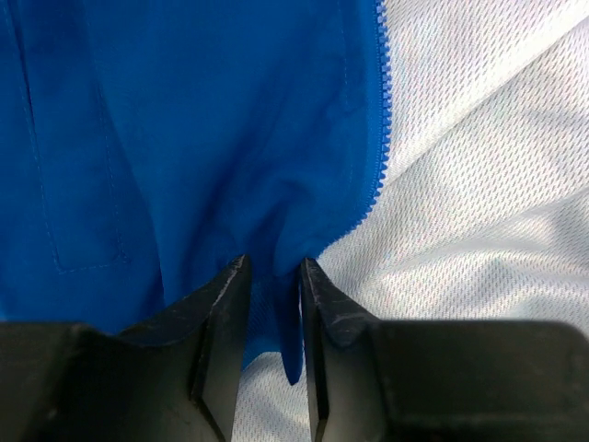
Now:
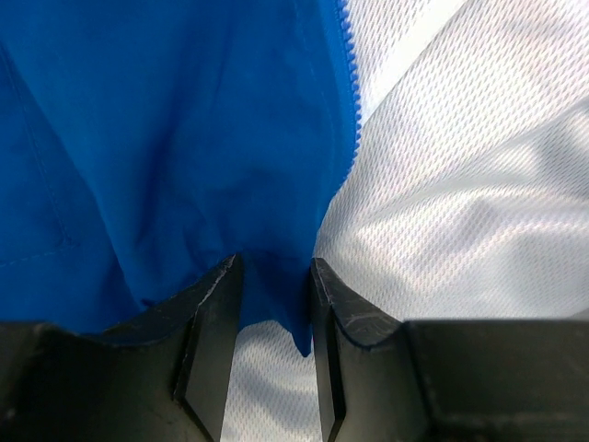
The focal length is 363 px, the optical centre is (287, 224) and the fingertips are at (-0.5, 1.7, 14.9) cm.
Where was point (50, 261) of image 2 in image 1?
[104, 273]
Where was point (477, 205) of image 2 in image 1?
[493, 265]
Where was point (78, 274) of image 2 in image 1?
[123, 289]
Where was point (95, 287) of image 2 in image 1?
[136, 303]
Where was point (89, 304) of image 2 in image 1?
[128, 318]
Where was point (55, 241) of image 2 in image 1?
[111, 255]
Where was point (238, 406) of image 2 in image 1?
[251, 432]
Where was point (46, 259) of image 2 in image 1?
[101, 270]
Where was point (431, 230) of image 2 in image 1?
[449, 284]
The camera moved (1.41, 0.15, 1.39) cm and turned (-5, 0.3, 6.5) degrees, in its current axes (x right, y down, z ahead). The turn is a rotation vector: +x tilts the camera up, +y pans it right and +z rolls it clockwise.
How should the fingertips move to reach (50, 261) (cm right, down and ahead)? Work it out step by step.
Match in image 1: (104, 273)
Lens distortion: small
Without the rotation = (104, 273) rotated by (5, -0.3, -6.5) degrees = (108, 261)
Disparity in x = 108 - 50 = 58 px
Pixels from centre = 108 - 287 = -179 px
Depth = (focal length * move right - pixels from centre * move ahead) / disparity = (363 * 1.41 - (-179) * 1.39) / 58 = (511.83 - (-248.81)) / 58 = 760.64 / 58 = 13.1 cm
Right of the camera ≈ -8.7 cm
Down from the camera ≈ 1.4 cm
Offset = (right, down, depth) - fingertips = (-8.7, 1.4, 13.1) - (-0.5, 1.7, 14.9) = (-8.2, -0.3, -1.8) cm
Would closing now pinch that exact spot? no
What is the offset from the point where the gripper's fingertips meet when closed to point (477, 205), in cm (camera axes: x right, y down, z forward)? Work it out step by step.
Match in image 1: (493, 265)
Lens distortion: small, but the parallax is too slight for a reliable depth
Depth ≈ 13.8 cm
Right of the camera = (x - centre x) * depth / focal length = (477 - 287) * 13.8 / 363 = 7.2 cm
Down from the camera = (y - centre y) * depth / focal length = (205 - 224) * 13.8 / 363 = -0.7 cm
Offset = (right, down, depth) - fingertips = (7.2, -0.7, 13.8) - (-0.5, 1.7, 14.9) = (7.7, -2.4, -1.1) cm
Would closing now pinch that exact spot? no
